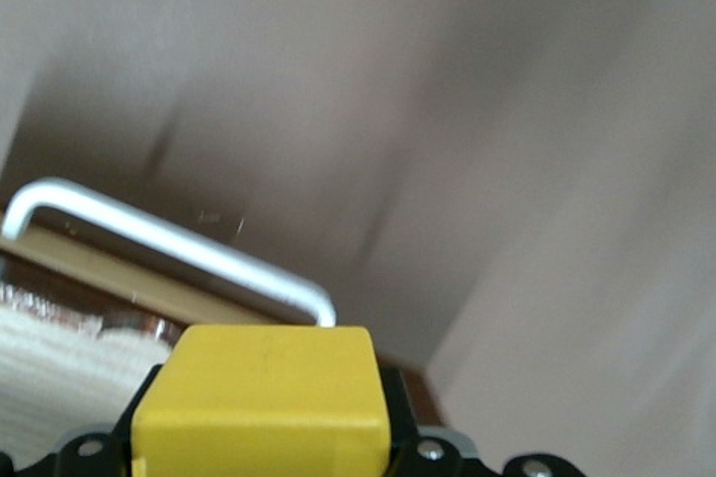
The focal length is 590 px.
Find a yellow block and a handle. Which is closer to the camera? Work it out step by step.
Yellow block: at (262, 433), depth ≈ 11.5 cm
Handle: at (130, 222), depth ≈ 27.5 cm
Depths: 11.5 < 27.5
Answer: yellow block
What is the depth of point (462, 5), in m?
0.40
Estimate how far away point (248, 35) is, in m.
0.40
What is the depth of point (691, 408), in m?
0.51
